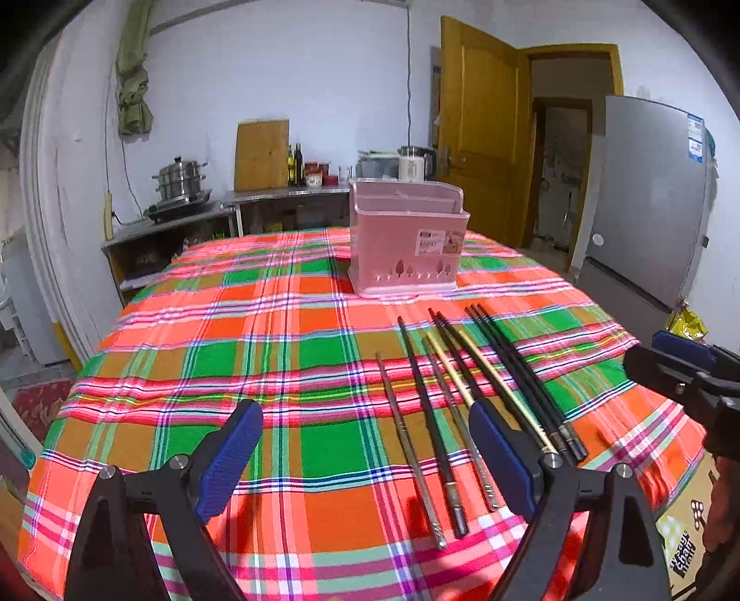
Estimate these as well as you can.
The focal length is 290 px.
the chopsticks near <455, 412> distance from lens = 8.1 inches
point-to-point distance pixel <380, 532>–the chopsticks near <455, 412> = 4.3 inches
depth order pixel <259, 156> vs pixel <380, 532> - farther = Pixel <259, 156>
